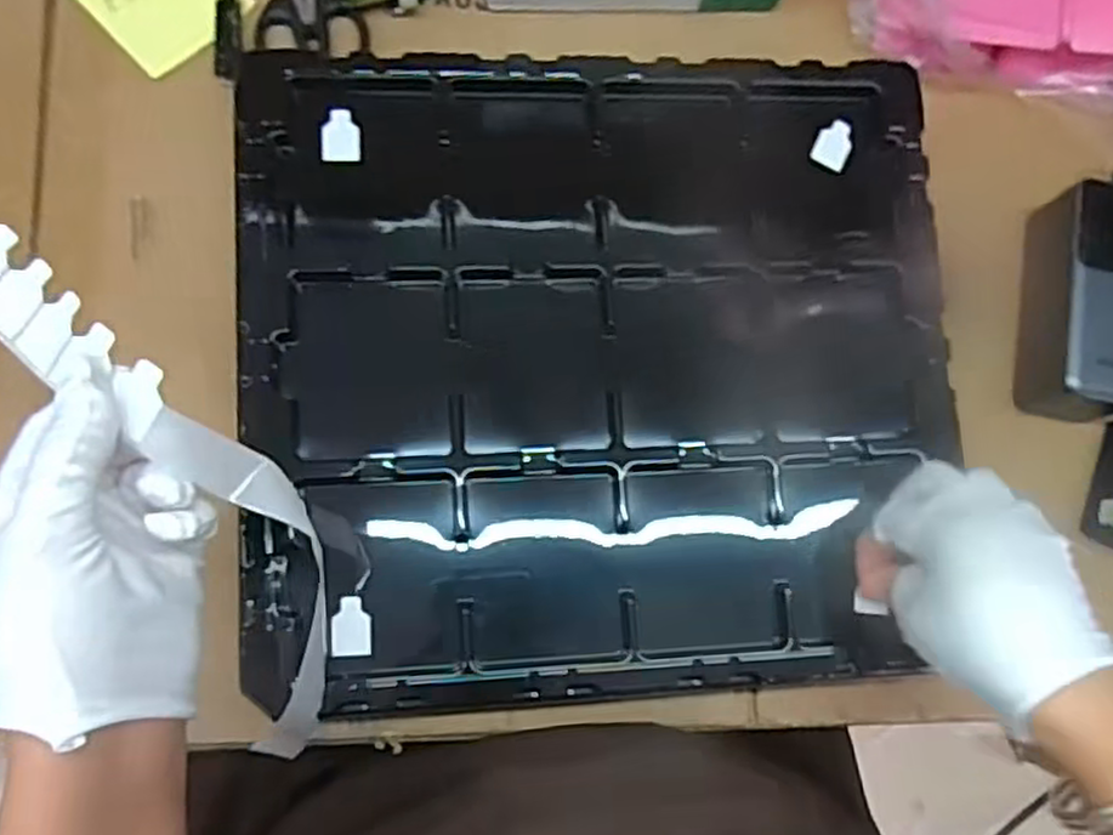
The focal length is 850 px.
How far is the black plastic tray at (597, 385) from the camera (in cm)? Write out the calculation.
Edge pixels: (238, 394), (955, 394)
Actual size ≈ 37.6 cm
Apparent size = 955 - 238 = 717 px
Distance = focal length * actual size / apparent size = 850 * 37.6 / 717 = 44.6 cm
